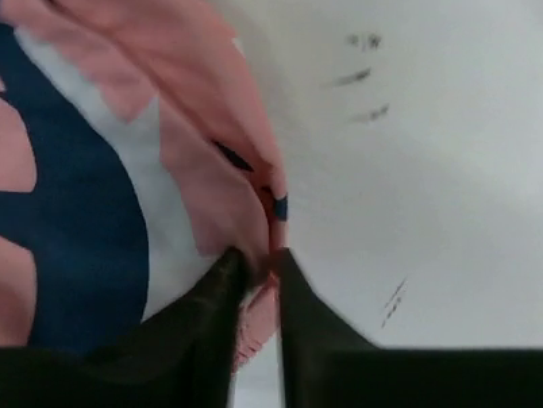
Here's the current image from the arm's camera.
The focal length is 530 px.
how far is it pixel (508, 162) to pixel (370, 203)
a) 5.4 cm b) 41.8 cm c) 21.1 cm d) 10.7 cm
a) 5.4 cm
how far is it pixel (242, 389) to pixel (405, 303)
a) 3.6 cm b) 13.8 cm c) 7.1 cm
c) 7.1 cm
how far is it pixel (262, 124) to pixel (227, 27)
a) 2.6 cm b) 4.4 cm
a) 2.6 cm
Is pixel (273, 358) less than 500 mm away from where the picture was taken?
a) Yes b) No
a) Yes
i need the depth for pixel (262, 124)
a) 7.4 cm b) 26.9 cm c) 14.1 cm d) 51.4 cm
c) 14.1 cm
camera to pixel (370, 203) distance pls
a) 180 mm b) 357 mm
a) 180 mm
